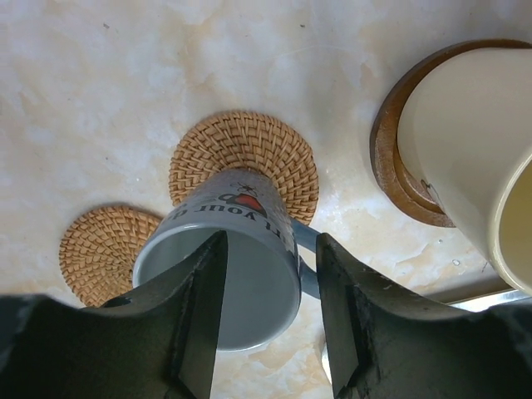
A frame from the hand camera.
### Estimate the distance between the fingertips and the coaster @ (255, 141).
A. 2.9 inches
B. 1.7 inches
A.

